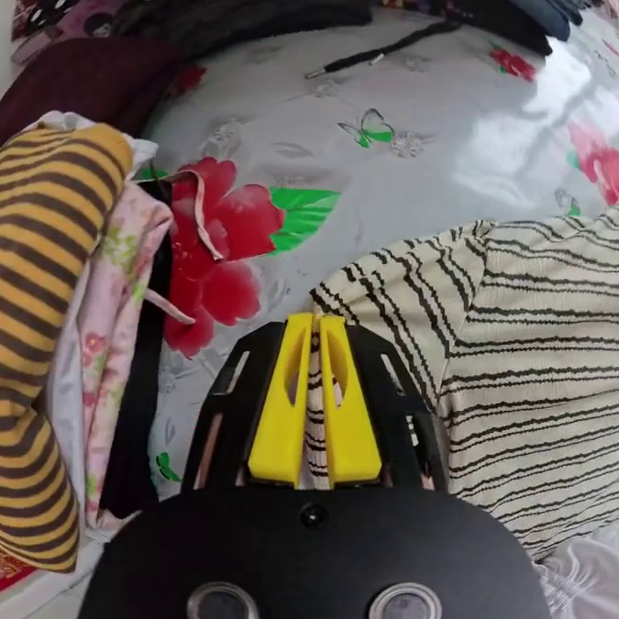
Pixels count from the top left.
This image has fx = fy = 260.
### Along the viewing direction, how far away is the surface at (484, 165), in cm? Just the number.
22.1

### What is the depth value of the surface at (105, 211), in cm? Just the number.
12.4

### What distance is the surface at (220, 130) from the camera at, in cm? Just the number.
27.1

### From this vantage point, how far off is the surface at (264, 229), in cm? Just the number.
25.7

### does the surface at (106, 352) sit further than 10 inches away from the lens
No.

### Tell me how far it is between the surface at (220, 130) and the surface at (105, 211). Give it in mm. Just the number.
221

